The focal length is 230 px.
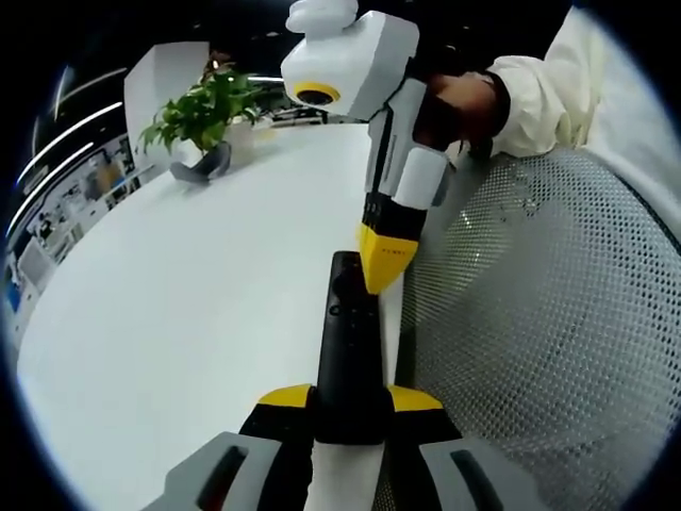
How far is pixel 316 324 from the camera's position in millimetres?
158

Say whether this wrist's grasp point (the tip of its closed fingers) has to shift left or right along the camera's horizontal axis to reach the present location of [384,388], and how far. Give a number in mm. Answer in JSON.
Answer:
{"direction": "right", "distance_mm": 19}

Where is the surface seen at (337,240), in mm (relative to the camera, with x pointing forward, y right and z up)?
(235, -16, 35)

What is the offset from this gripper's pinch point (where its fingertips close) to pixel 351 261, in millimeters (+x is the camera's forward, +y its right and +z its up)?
(49, 2, 60)

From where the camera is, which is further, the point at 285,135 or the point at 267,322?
the point at 285,135

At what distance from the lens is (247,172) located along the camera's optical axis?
44.4 centimetres

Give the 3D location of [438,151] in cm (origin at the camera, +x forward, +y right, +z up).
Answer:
(8.6, 3.9, 5.5)

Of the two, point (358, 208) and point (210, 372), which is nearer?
point (210, 372)

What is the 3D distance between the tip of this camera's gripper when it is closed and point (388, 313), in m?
0.054

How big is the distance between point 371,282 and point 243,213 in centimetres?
24.7

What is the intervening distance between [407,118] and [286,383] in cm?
16.0

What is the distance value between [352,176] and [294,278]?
0.888ft

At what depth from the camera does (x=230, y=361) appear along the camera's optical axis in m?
0.132

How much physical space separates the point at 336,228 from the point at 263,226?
0.309ft

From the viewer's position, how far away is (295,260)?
0.212 meters

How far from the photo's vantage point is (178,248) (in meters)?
0.234

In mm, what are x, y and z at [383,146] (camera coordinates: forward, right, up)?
(123, 19, 79)

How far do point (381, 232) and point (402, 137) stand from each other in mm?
49

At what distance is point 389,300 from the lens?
17.3cm

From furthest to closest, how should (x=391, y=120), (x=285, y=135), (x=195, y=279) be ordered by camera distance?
(x=285, y=135)
(x=195, y=279)
(x=391, y=120)

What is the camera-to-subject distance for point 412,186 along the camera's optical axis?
9.4cm

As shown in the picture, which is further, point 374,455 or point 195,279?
point 195,279

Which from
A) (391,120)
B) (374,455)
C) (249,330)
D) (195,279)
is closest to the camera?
(374,455)

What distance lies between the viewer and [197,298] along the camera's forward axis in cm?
17.4

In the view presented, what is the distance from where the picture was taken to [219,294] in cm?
17.8

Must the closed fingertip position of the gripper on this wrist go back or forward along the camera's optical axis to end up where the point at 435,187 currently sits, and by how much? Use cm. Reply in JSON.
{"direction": "back", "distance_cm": 3.1}
